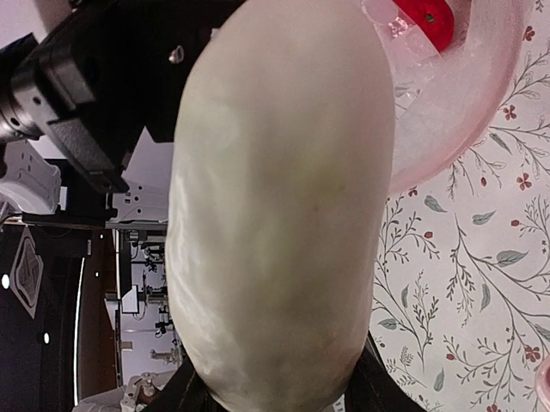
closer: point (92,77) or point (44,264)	Point (92,77).
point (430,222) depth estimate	11.1 inches.
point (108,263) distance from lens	160.4 inches.
